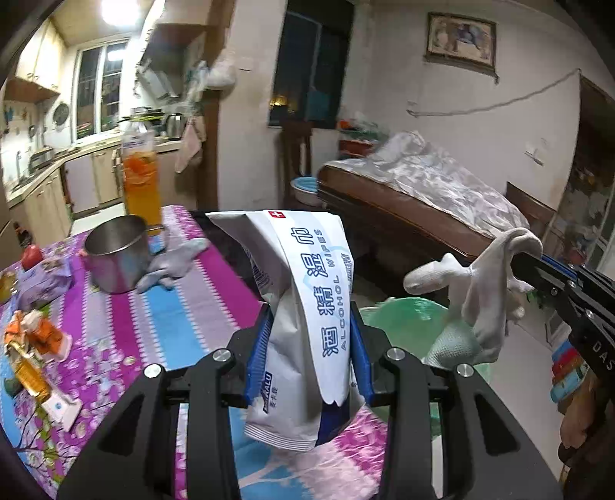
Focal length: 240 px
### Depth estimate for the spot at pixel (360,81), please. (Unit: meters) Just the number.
1.685

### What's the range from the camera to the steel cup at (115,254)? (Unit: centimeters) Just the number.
27.6

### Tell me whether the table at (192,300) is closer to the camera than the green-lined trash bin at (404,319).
yes

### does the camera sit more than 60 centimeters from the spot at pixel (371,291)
yes

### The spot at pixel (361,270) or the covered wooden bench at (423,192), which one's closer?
covered wooden bench at (423,192)

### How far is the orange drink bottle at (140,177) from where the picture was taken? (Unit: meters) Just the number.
0.377

